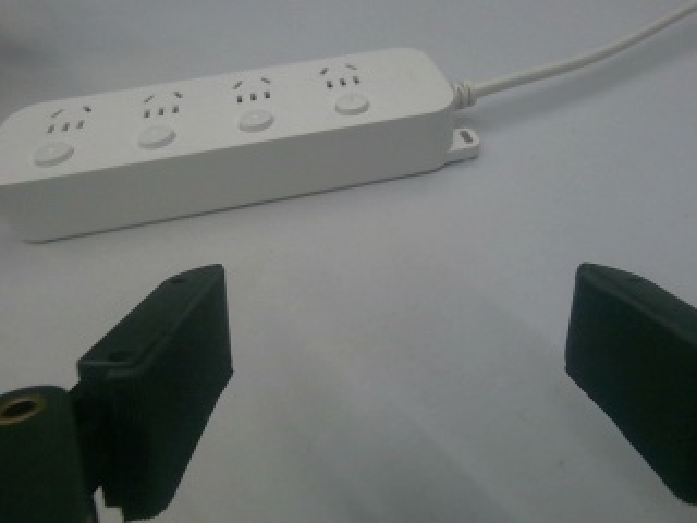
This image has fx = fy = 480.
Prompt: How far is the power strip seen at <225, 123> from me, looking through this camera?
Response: Roughly 203 millimetres

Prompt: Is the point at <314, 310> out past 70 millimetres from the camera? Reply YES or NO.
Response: YES

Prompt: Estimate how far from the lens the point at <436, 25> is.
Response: Roughly 337 millimetres

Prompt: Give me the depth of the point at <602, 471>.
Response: Roughly 128 millimetres

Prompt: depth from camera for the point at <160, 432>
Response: Roughly 69 millimetres

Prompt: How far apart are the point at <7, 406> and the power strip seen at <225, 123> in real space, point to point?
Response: Roughly 162 millimetres

